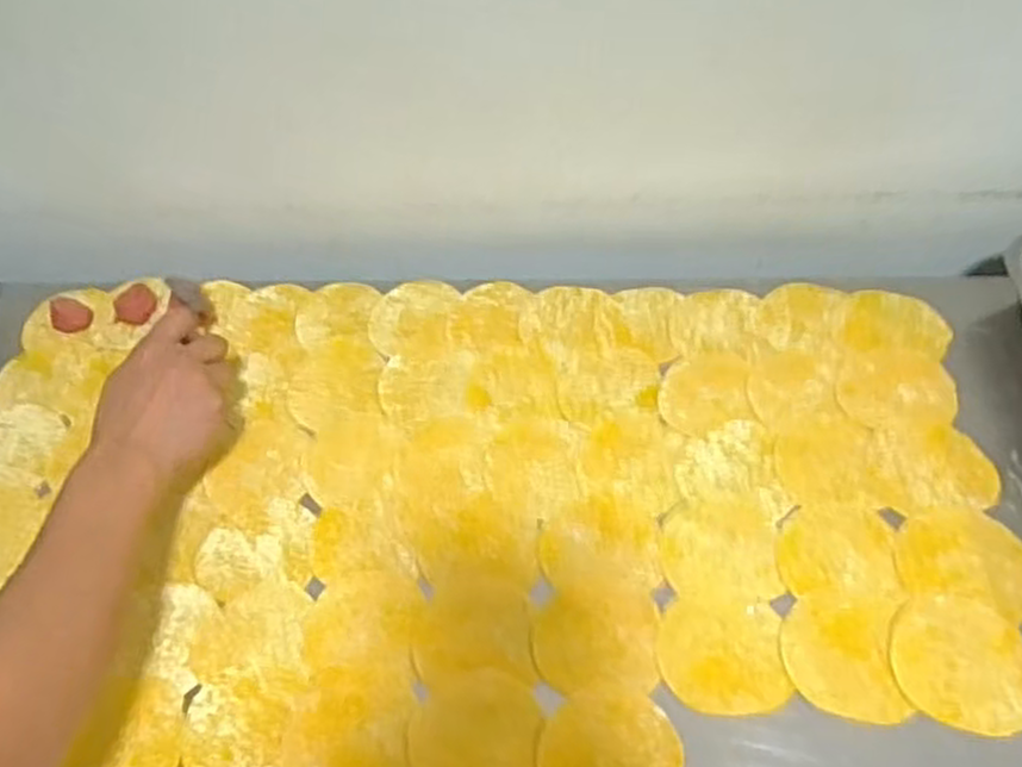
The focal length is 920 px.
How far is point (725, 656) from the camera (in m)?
0.573
